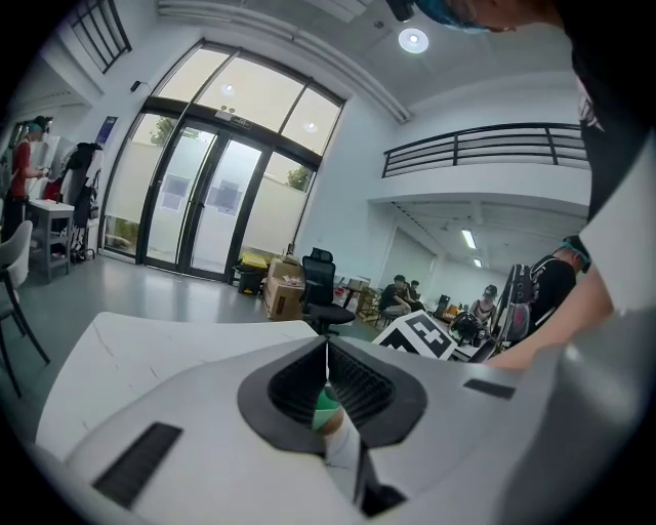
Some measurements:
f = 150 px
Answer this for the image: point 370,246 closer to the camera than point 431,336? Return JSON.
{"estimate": false}

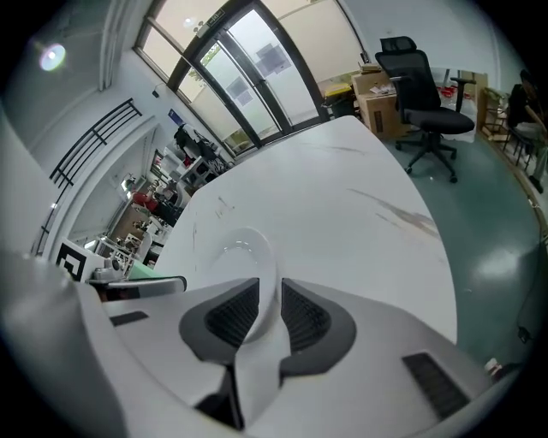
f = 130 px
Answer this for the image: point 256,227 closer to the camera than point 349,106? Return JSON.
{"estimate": true}

